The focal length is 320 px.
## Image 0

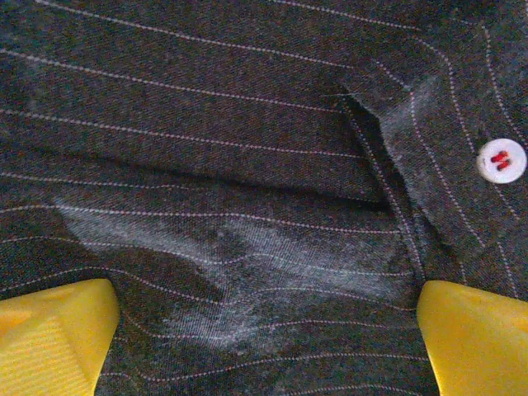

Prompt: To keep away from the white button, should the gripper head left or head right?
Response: Left.

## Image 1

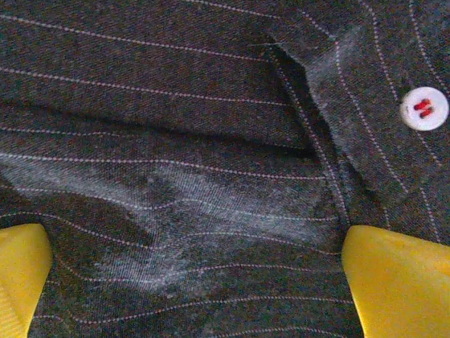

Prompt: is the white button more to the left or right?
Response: Right.

